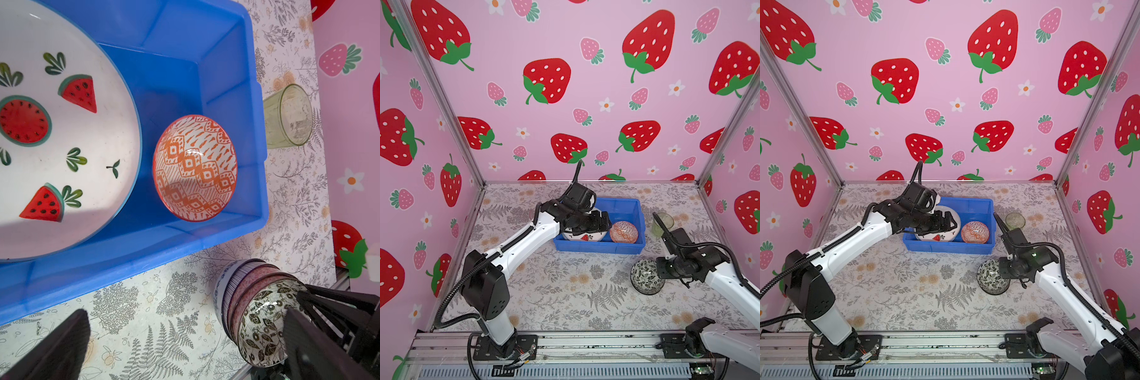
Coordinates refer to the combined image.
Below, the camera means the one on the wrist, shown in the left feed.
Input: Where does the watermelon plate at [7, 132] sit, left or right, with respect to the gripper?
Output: Left.
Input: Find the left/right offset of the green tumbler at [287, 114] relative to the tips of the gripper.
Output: 14.5 centimeters to the right.
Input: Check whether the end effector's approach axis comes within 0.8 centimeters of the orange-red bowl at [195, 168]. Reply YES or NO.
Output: NO.
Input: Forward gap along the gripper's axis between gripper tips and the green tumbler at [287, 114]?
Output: Roughly 25.6 centimeters.
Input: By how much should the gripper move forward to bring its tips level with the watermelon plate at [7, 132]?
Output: Roughly 13.0 centimeters.
